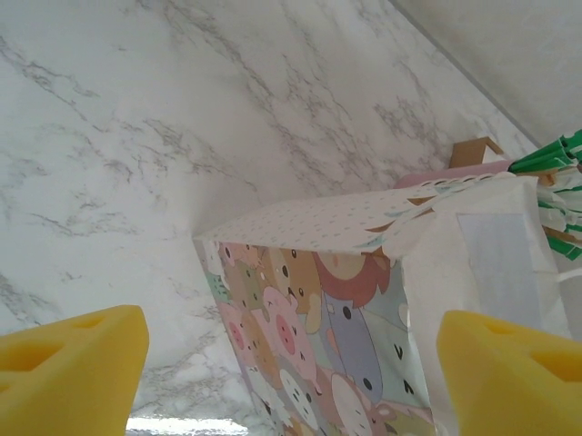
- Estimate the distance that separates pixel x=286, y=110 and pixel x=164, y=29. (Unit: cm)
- 15.3 centimeters
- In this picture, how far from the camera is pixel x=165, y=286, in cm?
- 33.9 centimeters
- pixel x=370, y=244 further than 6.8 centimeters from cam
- yes
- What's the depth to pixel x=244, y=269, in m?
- 0.261 meters
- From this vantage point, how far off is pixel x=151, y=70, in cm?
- 33.6 centimeters
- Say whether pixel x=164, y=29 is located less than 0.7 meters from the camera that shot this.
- yes
